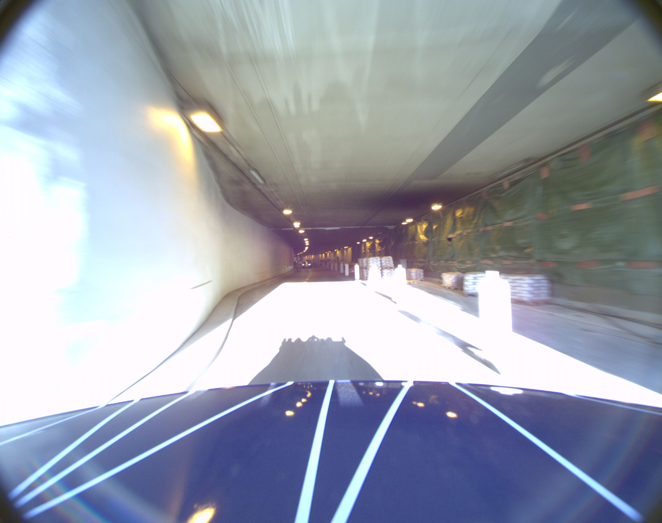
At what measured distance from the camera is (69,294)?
2.08 m

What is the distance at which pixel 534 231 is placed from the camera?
7.42 metres

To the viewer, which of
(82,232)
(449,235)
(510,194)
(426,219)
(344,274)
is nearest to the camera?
(82,232)

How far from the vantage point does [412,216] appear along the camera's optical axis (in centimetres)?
1581

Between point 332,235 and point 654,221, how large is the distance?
23.0m

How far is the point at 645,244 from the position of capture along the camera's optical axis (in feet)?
15.6

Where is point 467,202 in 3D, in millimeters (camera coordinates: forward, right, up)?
(10867, 6309, 2896)

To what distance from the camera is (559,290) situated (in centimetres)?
664

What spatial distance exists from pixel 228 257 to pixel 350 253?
3900 cm

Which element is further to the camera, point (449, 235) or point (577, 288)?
point (449, 235)

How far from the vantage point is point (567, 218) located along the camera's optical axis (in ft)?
21.0

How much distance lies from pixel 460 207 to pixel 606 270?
22.1ft

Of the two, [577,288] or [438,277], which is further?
[438,277]

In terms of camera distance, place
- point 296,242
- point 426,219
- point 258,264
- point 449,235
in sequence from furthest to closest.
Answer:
point 296,242 → point 258,264 → point 426,219 → point 449,235

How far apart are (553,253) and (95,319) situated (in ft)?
32.5

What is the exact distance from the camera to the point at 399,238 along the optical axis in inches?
843

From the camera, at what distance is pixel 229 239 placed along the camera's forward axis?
1176 centimetres

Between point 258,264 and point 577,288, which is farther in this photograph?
point 258,264

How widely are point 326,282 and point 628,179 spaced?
584 inches

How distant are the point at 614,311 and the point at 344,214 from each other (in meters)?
11.2

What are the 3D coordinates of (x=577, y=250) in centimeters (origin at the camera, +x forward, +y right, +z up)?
(615, 647, 36)

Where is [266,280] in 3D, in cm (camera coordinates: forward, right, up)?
(1896, -540, -131)

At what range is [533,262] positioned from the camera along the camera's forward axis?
7523 mm
